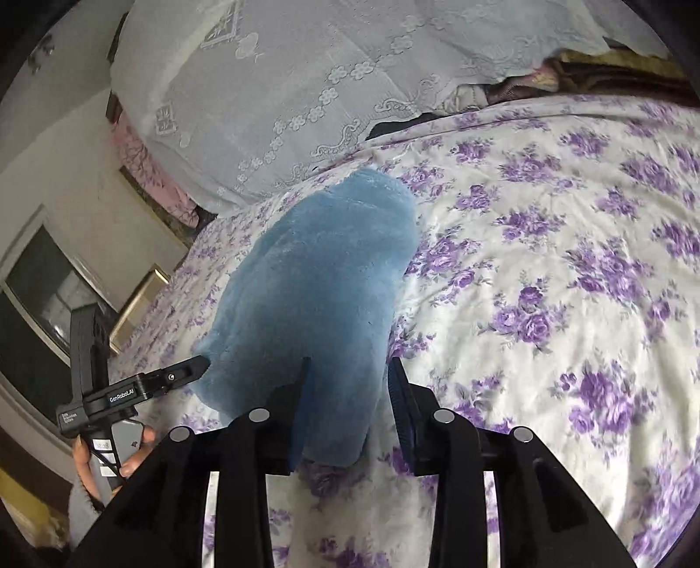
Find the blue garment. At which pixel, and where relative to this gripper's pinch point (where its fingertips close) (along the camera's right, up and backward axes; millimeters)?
[324, 280], offset (-20, 48, -54)

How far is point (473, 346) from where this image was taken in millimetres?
157

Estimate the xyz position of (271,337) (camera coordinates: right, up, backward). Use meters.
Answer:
(-0.049, -0.024, -0.159)

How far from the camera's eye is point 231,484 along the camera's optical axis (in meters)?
0.046

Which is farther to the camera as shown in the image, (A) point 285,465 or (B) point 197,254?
(B) point 197,254

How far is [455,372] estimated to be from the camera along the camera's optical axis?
0.499 ft

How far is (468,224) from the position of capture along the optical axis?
241mm

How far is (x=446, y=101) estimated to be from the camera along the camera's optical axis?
0.411 m

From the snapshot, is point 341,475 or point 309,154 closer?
point 341,475

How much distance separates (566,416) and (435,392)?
3.19 inches

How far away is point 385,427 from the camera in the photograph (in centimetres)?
14.8

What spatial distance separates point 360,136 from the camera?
22.43 inches

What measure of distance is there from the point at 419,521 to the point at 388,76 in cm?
66.7

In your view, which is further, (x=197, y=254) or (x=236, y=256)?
(x=197, y=254)

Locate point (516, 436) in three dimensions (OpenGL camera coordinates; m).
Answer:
(0.049, -0.041, -0.061)

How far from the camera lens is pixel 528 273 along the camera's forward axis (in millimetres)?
167

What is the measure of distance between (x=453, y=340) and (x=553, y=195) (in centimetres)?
18.1

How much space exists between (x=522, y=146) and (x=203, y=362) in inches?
16.09

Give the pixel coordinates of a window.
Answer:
[40,284]
